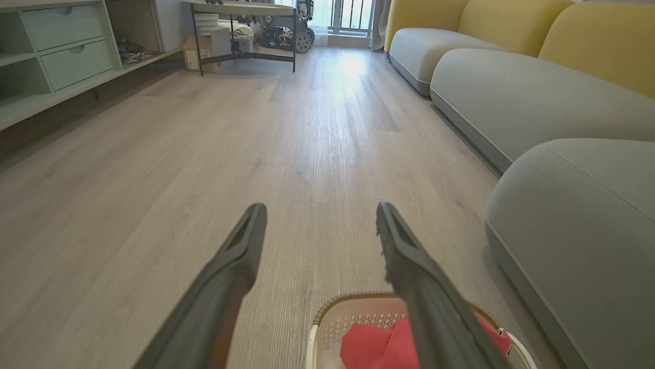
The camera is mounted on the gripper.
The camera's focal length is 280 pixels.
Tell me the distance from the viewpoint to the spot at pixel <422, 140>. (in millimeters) about 1330 millimeters
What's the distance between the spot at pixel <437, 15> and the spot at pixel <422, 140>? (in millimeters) about 1932 millimeters
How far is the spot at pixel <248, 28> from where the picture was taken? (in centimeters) about 279.4 centimeters
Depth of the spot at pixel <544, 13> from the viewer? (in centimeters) about 157.0 centimeters
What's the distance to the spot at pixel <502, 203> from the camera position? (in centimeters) about 62.6 centimeters
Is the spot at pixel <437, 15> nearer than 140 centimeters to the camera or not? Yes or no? no
